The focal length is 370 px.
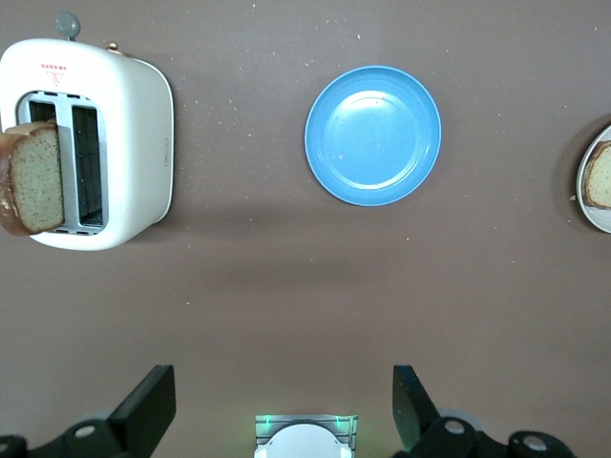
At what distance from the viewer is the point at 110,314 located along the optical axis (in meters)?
0.618

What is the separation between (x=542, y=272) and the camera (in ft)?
2.092

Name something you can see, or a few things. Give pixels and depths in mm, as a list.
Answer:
- toaster [134, 143]: 401 mm

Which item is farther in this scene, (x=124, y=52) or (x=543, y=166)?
(x=543, y=166)

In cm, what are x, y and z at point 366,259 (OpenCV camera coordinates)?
(9.5, 4.3, 61.3)

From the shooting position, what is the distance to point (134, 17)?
1.615ft

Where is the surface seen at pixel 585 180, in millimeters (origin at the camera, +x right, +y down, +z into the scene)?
(434, -82, 575)

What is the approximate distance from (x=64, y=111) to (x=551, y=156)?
2.183 feet

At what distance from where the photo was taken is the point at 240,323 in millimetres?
636

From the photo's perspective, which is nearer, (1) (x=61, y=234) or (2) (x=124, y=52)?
(1) (x=61, y=234)

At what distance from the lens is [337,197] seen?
0.555 meters

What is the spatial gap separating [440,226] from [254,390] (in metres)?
0.442

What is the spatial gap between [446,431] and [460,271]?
571 mm

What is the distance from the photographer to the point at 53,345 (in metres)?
0.630

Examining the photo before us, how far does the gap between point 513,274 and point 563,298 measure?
0.372ft

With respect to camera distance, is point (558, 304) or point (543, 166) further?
point (558, 304)

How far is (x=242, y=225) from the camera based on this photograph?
0.585 meters

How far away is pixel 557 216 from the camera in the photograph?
1.997 ft
